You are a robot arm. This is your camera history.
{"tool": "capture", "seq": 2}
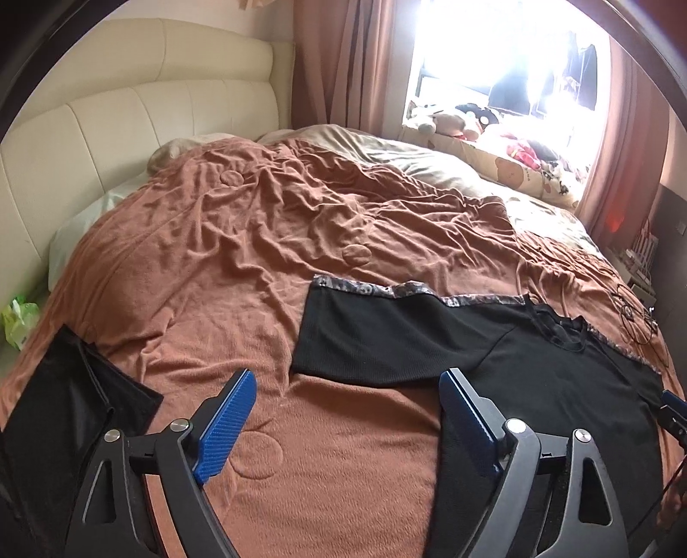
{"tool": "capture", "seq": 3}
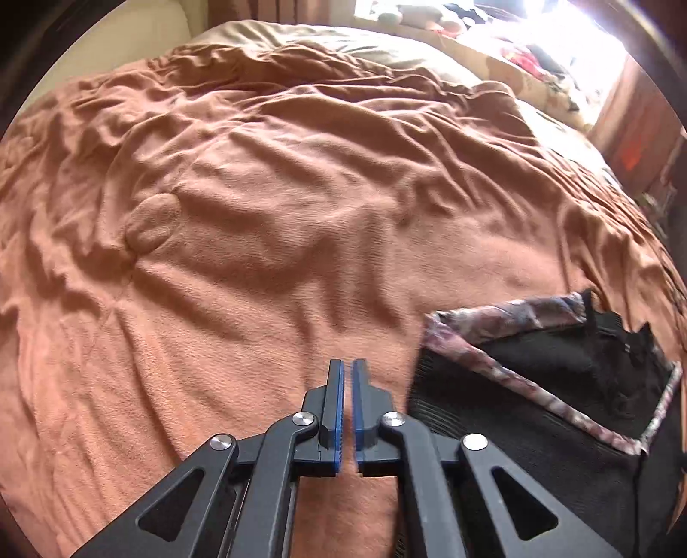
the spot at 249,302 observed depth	14.6 centimetres.
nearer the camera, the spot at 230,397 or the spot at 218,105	The spot at 230,397.
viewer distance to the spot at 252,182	16.8 centimetres.
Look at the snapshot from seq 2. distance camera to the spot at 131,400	20.6 centimetres.
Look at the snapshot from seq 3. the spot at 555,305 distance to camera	15.6 centimetres.
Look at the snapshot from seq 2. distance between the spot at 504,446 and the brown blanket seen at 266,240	45.9 centimetres.
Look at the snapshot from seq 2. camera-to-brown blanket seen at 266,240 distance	45.3 centimetres.
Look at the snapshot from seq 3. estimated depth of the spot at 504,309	15.1 centimetres.
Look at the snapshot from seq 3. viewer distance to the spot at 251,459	6.4 centimetres.
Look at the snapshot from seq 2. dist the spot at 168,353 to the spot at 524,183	172.9 centimetres.
